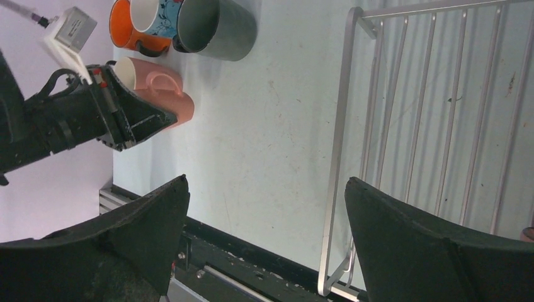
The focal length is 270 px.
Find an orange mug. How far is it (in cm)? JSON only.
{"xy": [149, 44], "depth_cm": 50.0}
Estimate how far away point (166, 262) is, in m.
0.115
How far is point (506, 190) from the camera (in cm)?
26.5
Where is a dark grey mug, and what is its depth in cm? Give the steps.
Pixel: (219, 44)
Opposite edges: (178, 21), (256, 35)
Apparent span = √((256 − 178)² + (35 − 21)²) = 79 px
Physical span ≈ 11.9 cm
Depth = focal length × physical span ÷ apparent span = 270 × 11.9 ÷ 79 = 40.7 cm
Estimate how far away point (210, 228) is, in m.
0.523
